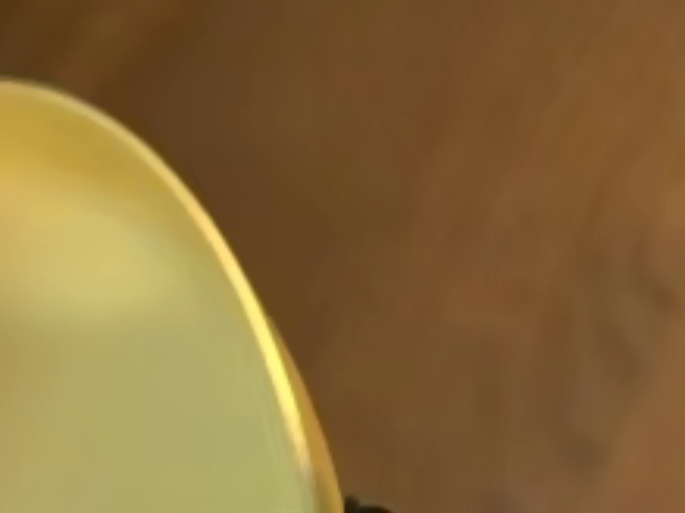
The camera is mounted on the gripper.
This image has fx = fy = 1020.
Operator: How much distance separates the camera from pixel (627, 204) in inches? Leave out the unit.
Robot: 12.0
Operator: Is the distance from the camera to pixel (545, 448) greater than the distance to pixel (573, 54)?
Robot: No.
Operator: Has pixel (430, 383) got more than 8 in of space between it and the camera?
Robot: Yes.
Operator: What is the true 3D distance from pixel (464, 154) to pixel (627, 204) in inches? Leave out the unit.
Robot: 2.0
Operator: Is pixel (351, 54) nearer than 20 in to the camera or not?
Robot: Yes.
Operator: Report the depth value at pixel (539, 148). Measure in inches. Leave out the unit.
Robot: 12.2
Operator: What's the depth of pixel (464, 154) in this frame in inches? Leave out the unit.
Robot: 12.1
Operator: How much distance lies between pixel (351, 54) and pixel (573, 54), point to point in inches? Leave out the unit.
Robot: 2.8
